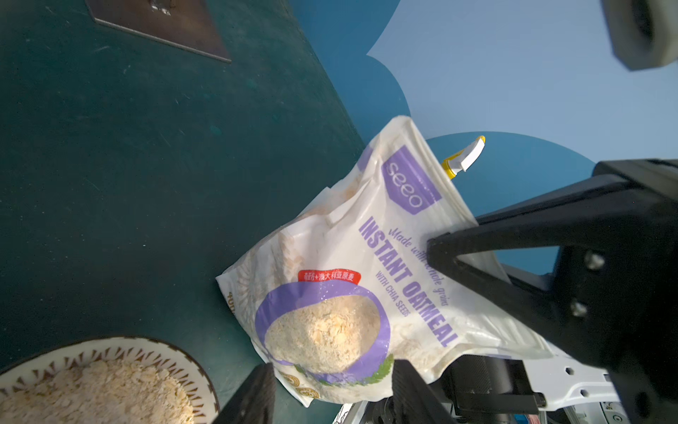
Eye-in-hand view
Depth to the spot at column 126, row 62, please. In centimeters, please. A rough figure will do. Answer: About 23cm.
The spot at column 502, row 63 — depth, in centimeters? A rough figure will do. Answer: That's 41cm.
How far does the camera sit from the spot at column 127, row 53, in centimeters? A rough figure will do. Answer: The spot at column 127, row 53 sits about 23cm away.
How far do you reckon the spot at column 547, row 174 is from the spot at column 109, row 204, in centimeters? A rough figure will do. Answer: They're about 63cm apart.
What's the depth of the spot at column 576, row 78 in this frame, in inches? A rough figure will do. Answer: Its depth is about 15in.
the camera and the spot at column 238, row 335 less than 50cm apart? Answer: Yes.
